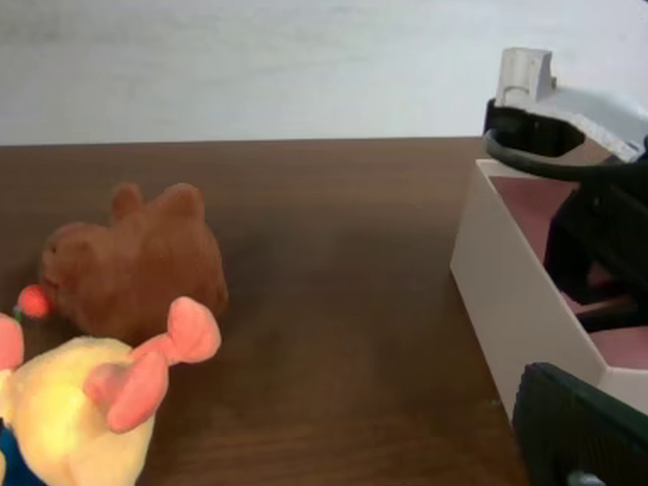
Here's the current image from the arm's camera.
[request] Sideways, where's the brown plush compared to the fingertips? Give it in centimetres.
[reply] 7.9 left
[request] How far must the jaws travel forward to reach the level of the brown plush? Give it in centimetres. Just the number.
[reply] 20.2
